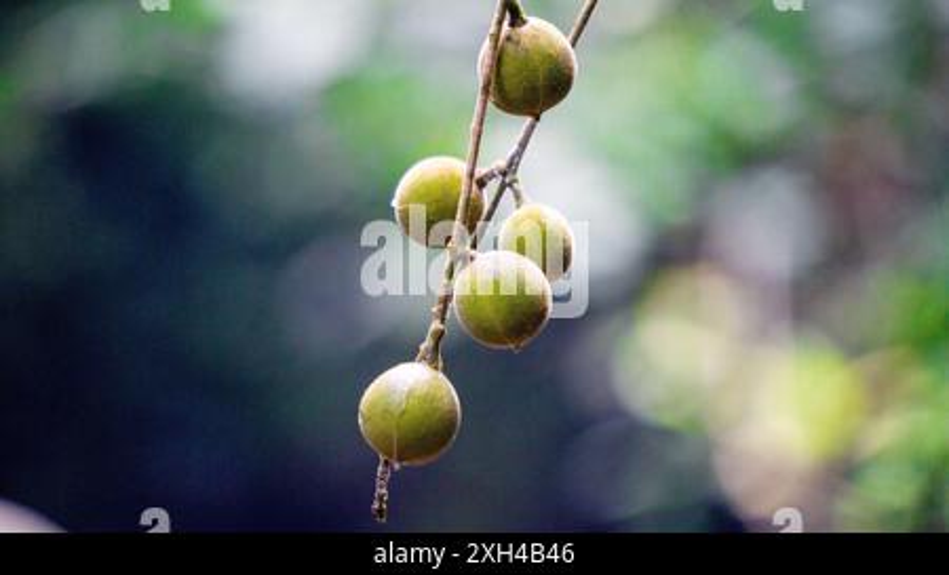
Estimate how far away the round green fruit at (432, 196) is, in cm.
60.5
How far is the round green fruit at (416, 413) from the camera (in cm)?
57.3
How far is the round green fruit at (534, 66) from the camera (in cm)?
58.3
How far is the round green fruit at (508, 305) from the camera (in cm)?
57.2
